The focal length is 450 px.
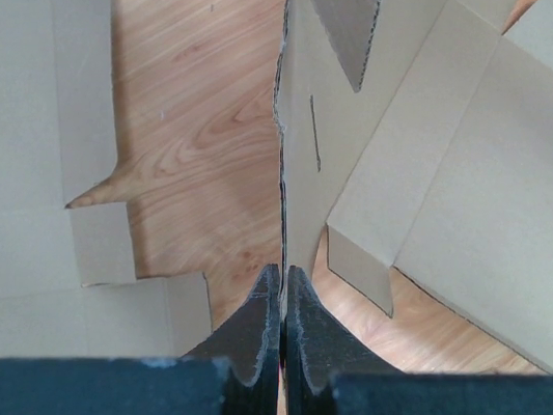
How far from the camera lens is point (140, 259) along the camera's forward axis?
1.110 feet

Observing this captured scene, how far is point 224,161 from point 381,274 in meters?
0.152

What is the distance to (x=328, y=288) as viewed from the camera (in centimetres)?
35.1

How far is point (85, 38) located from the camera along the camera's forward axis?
342mm

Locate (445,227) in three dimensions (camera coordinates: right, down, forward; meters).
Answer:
(0.136, 0.016, 0.355)

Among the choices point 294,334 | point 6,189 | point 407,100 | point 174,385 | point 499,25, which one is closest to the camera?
point 174,385

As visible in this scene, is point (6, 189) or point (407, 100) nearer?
point (6, 189)

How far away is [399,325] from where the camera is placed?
0.353 metres

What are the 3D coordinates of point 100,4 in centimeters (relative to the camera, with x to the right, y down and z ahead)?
(-13.1, -15.1, 34.1)

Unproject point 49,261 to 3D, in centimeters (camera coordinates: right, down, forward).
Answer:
(-16.6, 4.0, 32.9)

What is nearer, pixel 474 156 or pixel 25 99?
pixel 25 99

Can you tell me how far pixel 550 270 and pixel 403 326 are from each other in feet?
0.420

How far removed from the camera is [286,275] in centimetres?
13.1

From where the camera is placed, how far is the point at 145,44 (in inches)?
14.49

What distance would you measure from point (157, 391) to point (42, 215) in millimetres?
343

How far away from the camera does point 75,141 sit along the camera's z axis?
1.089ft

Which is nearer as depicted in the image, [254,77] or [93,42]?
[93,42]

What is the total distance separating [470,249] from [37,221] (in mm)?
332

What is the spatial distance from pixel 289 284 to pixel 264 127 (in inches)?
10.20

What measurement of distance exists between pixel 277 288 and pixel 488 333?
28.8cm

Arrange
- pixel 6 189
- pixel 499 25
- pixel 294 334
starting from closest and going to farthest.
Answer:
1. pixel 294 334
2. pixel 6 189
3. pixel 499 25

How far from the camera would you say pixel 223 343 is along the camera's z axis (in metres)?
0.084

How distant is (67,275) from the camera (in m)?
0.329
